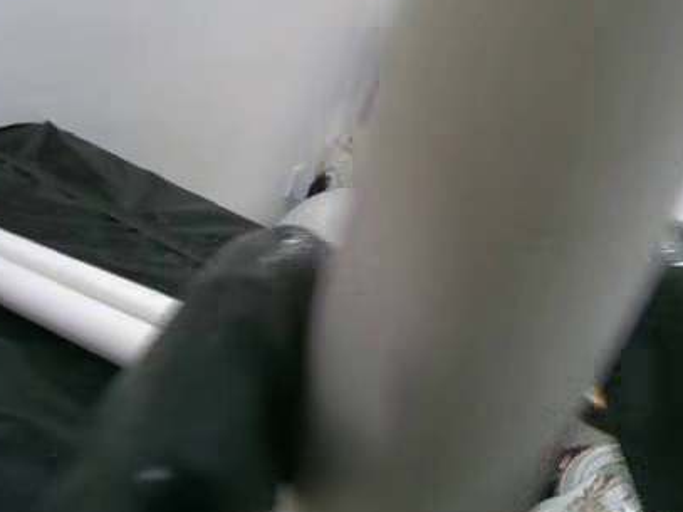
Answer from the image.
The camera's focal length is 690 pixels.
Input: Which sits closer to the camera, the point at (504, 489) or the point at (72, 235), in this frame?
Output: The point at (504, 489)
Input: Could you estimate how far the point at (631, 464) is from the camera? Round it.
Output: Approx. 7 cm
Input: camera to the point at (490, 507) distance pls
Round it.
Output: Approx. 8 cm
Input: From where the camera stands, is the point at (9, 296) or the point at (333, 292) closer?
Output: The point at (333, 292)
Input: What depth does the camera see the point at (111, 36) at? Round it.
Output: Approx. 83 cm
